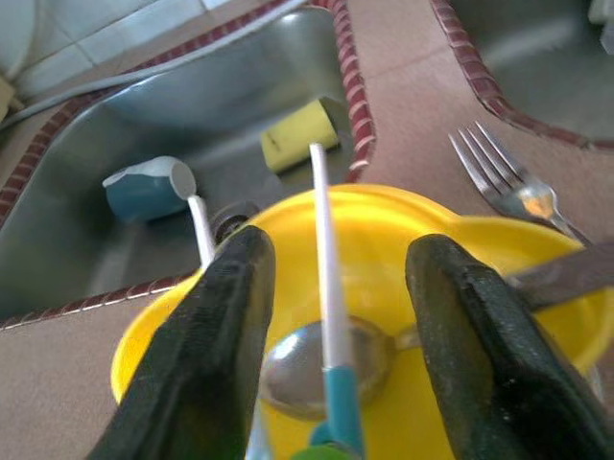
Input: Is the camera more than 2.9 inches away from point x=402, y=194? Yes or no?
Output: Yes.
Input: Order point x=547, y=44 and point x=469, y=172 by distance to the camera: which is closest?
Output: Point x=469, y=172 is the nearer one.
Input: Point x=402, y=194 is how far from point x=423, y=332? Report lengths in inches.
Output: About 2.1 inches, straight-line.
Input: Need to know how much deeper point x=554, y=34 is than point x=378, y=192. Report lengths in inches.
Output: 11.0 inches more distance.
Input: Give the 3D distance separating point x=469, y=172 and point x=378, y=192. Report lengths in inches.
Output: Roughly 3.2 inches in a straight line.
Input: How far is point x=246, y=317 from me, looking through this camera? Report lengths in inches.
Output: It's 2.7 inches away.
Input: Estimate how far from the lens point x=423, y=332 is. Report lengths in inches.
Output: It's roughly 3.8 inches from the lens.
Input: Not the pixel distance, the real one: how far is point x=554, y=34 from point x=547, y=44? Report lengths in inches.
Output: Estimated: 0.5 inches.
